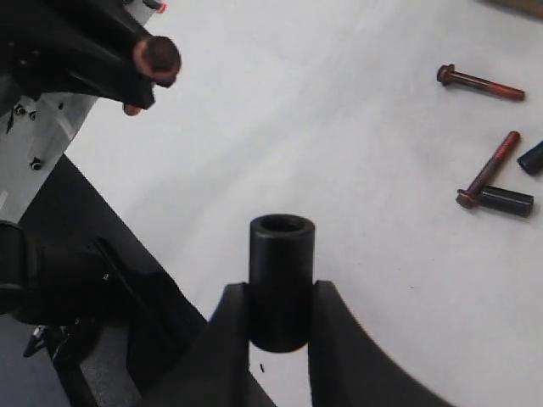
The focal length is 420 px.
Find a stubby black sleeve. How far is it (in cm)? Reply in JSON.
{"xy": [280, 246], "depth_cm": 10.6}
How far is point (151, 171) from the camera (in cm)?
59.9
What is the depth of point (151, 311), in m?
0.51
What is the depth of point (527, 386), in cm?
29.6
